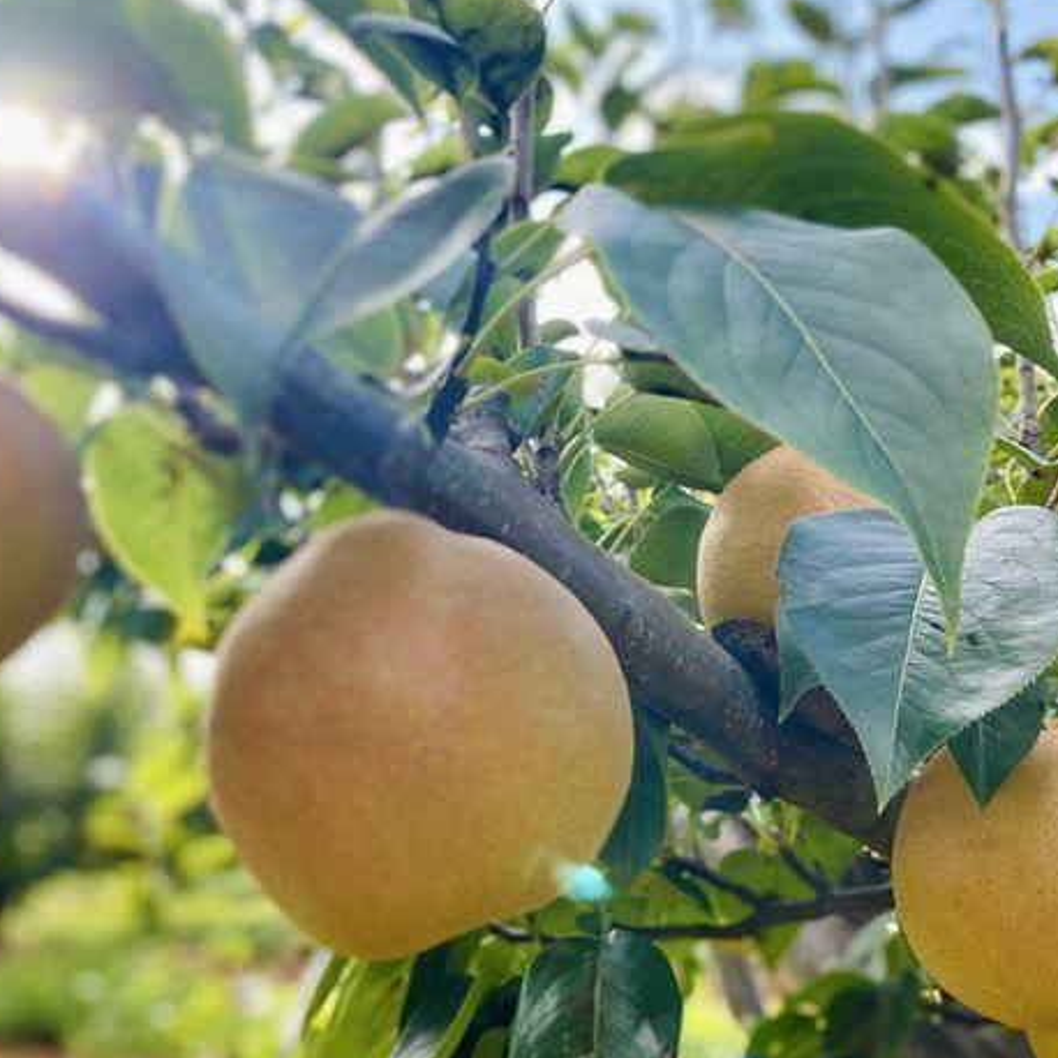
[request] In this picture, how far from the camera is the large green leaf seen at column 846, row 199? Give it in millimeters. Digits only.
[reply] 486
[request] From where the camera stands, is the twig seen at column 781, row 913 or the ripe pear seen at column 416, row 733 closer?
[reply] ripe pear
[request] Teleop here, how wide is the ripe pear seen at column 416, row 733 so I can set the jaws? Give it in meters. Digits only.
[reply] 0.091
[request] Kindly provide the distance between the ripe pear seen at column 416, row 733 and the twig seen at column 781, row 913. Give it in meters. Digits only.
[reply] 0.245
